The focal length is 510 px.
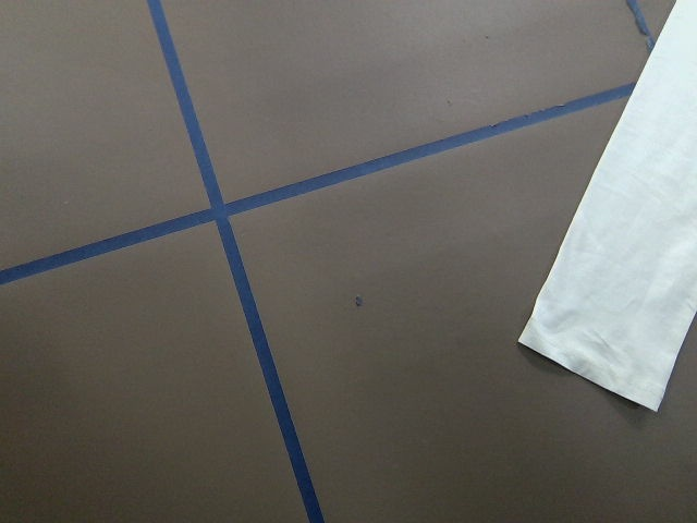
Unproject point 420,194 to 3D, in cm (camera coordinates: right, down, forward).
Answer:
(5.8, -5.6, 40.6)

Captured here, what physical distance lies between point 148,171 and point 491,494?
0.354 metres

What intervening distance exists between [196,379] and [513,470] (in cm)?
24.4

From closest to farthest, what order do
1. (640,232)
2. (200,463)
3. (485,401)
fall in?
(200,463)
(485,401)
(640,232)

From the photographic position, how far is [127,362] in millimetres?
365

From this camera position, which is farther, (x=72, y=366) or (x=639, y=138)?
(x=639, y=138)

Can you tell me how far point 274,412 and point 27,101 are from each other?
30.2 cm

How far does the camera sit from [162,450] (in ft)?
1.174

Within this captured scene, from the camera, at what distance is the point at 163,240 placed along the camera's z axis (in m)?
0.380

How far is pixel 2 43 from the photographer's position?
0.392m

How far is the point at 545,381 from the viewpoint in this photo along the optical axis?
0.392 meters

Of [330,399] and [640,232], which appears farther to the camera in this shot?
[640,232]

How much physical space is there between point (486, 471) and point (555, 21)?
0.380 metres

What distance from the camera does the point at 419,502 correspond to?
369mm

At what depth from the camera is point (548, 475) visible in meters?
0.381

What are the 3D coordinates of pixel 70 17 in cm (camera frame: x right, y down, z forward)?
(-22.1, -19.6, 40.0)

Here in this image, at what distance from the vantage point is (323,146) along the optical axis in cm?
40.4

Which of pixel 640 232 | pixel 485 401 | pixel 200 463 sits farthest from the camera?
pixel 640 232

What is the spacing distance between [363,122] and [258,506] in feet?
0.985

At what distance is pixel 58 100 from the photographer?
0.389 meters

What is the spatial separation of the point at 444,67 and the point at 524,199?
0.130 metres

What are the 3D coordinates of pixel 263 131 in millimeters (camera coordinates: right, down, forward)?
(-68, -105, 401)

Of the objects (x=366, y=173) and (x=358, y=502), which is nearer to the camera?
(x=358, y=502)
